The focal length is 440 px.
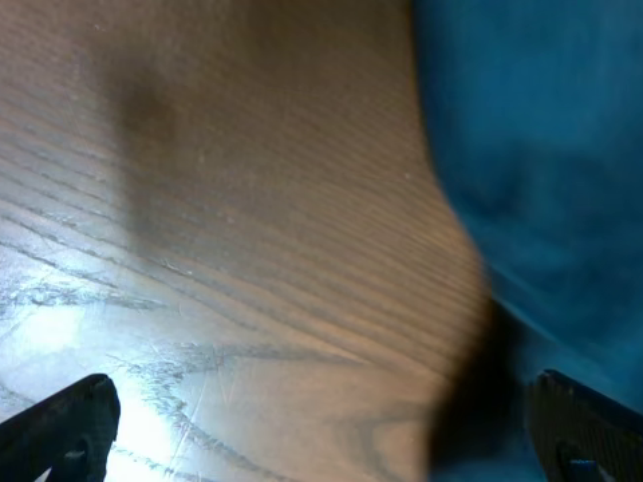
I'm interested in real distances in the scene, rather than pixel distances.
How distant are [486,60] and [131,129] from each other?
6.77 inches

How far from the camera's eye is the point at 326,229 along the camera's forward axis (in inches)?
8.26

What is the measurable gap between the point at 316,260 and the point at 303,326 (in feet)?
0.111

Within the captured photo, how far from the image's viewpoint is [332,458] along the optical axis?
0.785 ft

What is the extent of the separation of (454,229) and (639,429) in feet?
0.575

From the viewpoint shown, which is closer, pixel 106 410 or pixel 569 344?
pixel 106 410

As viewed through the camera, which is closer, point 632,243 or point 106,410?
point 106,410

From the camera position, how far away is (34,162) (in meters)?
0.163

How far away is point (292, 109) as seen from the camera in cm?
19.3

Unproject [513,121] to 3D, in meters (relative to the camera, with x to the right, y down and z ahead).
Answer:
(0.103, -0.064, 0.232)

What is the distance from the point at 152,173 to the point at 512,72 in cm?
18.5

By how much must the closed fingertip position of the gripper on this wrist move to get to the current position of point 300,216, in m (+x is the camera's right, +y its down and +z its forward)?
(-0.009, -0.045, 0.109)

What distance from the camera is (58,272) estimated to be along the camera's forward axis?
17.4cm

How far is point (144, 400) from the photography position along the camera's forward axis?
0.196m

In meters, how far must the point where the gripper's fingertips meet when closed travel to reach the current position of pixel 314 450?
0.160

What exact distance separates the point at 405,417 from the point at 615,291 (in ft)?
0.518

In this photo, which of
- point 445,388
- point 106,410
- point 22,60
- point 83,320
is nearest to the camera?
point 106,410

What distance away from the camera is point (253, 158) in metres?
0.191

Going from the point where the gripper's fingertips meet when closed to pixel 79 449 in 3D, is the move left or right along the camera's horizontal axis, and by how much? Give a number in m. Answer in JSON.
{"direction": "left", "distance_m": 0.045}

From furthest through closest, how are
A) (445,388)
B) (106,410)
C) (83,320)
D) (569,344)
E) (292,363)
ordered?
(569,344) > (445,388) > (292,363) > (83,320) > (106,410)

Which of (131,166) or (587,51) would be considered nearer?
(131,166)

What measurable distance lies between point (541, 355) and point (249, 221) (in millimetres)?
208

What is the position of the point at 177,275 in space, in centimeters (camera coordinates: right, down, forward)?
(-6.3, 1.5, 19.0)

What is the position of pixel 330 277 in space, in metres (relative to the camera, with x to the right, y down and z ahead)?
(0.004, 0.018, 0.216)

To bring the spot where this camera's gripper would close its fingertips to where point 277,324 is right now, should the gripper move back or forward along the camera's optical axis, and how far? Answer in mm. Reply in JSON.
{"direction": "forward", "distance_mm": 116}

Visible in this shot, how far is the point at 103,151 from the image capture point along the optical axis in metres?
0.171

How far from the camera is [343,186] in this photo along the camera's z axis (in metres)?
0.208
